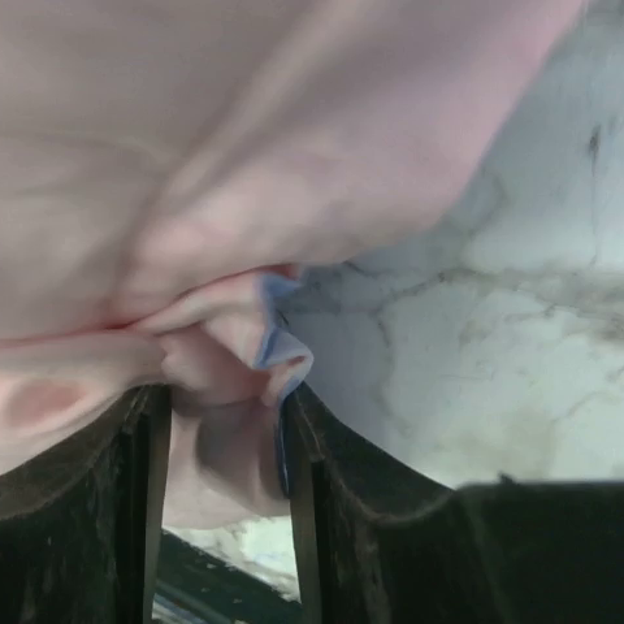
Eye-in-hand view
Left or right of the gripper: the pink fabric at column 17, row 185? left
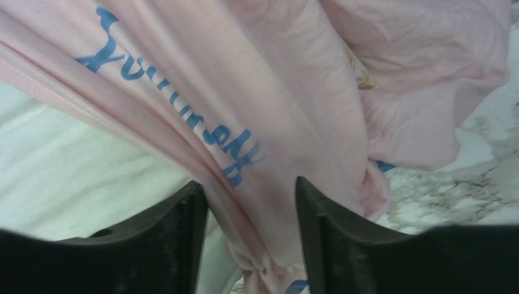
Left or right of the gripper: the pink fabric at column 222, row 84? left
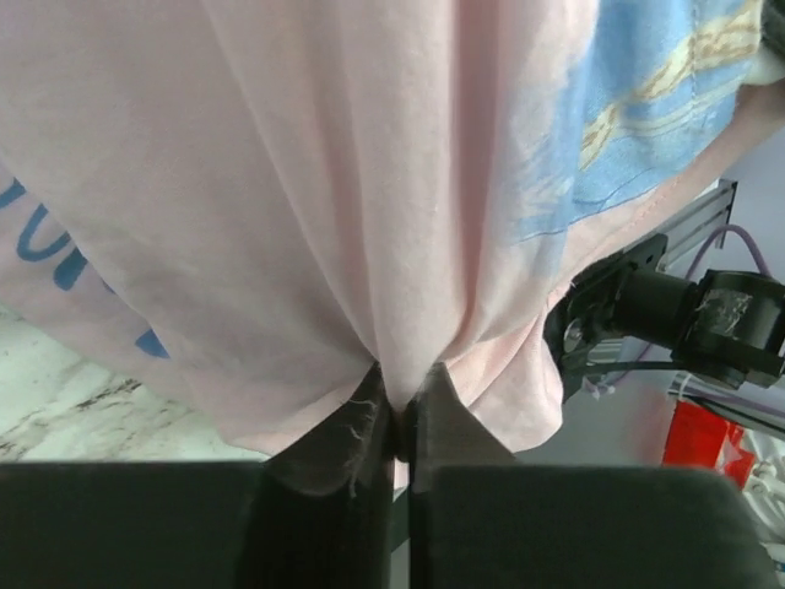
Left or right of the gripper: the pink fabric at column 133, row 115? left
